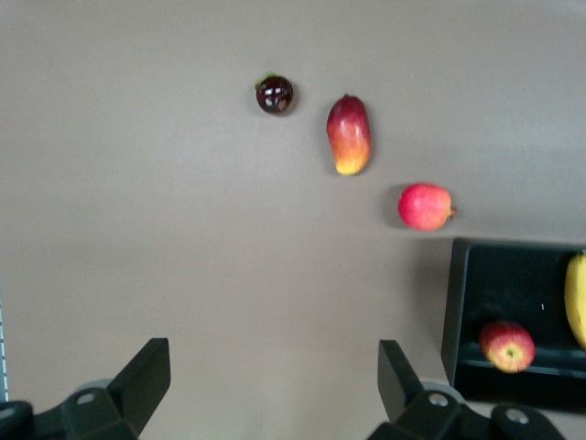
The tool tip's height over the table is forty-six centimetres.
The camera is sixty-two centimetres above the table.
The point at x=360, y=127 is five centimetres above the table.
